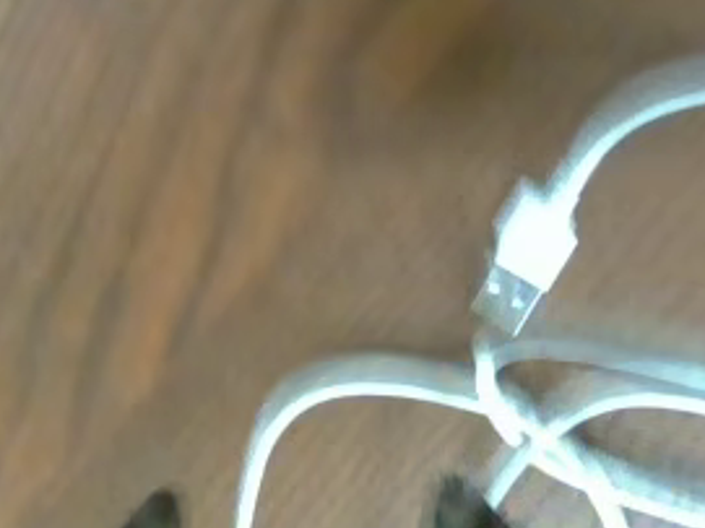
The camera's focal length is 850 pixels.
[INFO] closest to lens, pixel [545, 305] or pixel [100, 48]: pixel [545, 305]
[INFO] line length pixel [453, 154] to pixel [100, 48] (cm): 11
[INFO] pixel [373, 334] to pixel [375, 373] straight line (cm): 1
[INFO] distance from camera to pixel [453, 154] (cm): 20
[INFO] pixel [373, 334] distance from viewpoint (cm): 21
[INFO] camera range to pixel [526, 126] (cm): 19
